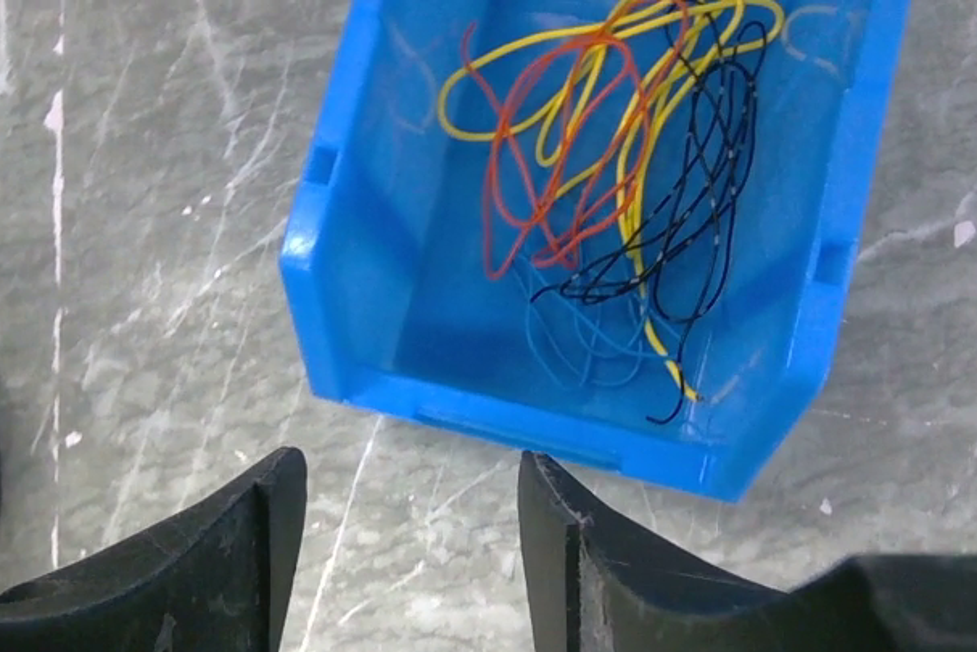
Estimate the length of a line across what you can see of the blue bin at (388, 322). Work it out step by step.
Real span ≈ 15.1 cm
Edge pixels: (312, 140), (853, 258)
Span in pixels = √((853 − 312)² + (258 − 140)²) = 554 px
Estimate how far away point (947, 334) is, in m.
0.28
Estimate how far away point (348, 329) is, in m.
0.24
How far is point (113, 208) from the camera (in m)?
0.34
